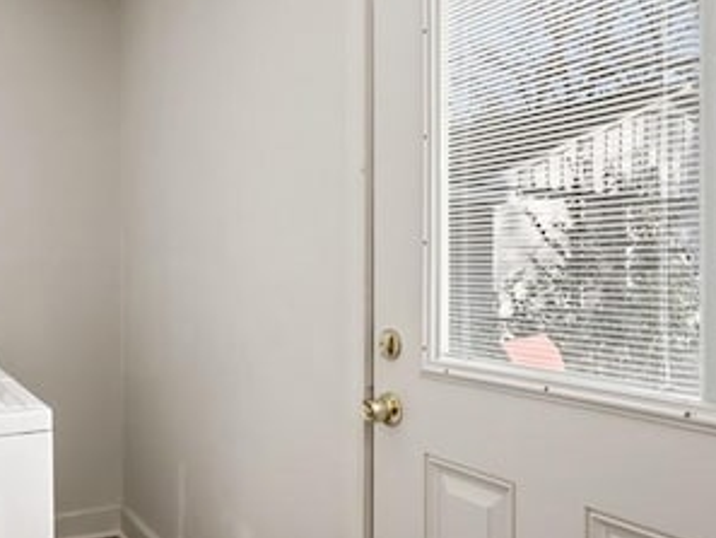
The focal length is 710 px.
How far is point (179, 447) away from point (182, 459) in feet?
0.14

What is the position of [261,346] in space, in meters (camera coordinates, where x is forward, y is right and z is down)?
(1.92, -0.27, 0.21)

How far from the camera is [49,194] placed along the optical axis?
2.70 metres

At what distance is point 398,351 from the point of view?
1457 millimetres

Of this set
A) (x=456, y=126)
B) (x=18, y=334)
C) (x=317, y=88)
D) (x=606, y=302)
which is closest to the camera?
(x=606, y=302)

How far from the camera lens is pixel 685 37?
3.35 ft

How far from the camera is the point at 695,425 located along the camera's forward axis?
1.01 metres

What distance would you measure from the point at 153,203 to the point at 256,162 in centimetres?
83

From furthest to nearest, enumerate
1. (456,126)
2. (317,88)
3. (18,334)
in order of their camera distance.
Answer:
(18,334) > (317,88) > (456,126)

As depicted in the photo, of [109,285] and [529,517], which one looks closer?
[529,517]

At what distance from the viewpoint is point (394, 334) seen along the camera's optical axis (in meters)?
1.47

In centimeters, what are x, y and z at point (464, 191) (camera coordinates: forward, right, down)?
(133, 18, -14)

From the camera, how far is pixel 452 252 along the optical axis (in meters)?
1.36

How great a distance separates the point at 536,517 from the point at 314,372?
0.65 metres

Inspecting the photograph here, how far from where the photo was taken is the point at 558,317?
1.18 meters

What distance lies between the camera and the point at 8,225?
261cm

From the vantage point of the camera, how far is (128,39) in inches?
110

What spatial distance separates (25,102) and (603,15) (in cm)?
228

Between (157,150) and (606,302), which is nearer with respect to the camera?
(606,302)

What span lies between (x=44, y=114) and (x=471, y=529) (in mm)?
2268

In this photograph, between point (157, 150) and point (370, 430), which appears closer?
point (370, 430)

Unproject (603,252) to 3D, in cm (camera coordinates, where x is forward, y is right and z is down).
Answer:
(112, 35, -3)

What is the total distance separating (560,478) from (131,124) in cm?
221
